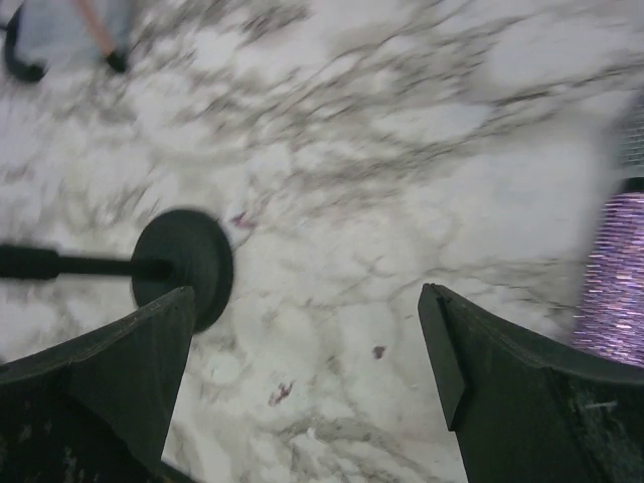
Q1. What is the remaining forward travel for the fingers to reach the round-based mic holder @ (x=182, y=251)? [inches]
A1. Roughly 4.9 inches

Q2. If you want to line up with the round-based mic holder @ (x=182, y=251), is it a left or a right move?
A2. Left

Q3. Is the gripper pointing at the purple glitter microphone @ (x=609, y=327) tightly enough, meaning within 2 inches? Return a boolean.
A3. False

